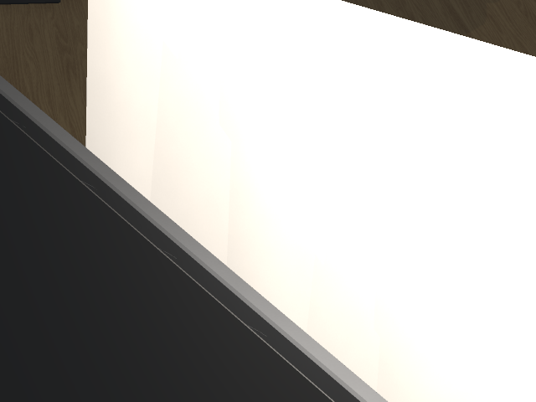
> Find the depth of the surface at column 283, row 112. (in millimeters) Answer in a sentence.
In this image, the depth of the surface at column 283, row 112 is roughly 1152 millimetres.
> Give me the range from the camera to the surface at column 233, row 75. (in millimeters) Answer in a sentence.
The camera sees the surface at column 233, row 75 at a depth of 1166 millimetres.
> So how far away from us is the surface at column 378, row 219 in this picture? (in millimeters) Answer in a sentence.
The z-distance from the camera to the surface at column 378, row 219 is 1137 millimetres.
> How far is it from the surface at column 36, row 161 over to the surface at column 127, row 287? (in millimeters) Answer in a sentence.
Measured in 3D, the distance from the surface at column 36, row 161 to the surface at column 127, row 287 is 87 millimetres.
